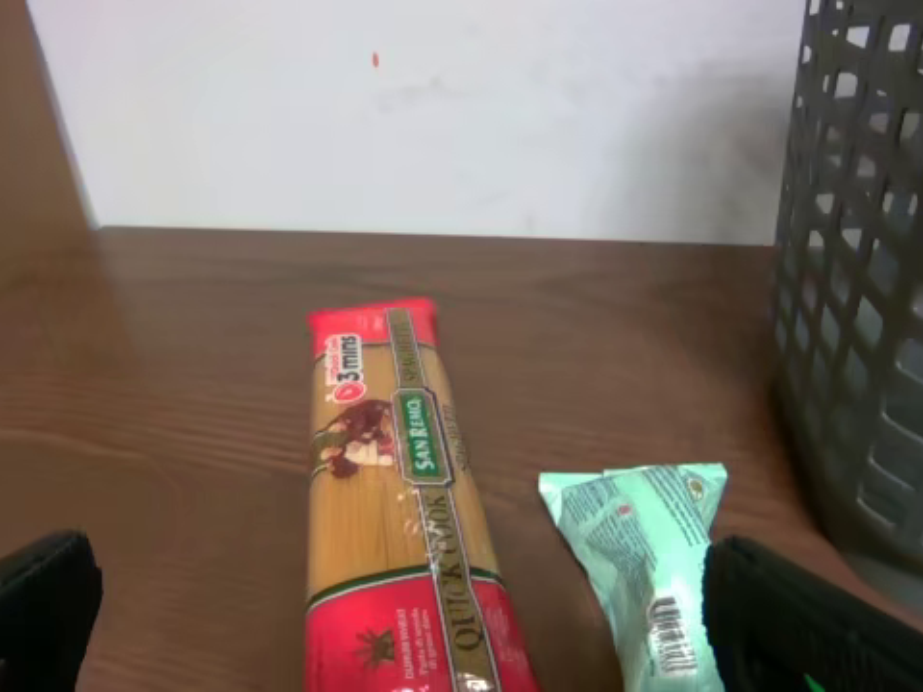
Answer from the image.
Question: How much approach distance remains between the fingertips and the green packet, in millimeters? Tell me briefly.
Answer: Still 133 mm.

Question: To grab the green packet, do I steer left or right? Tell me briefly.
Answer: The green packet? right.

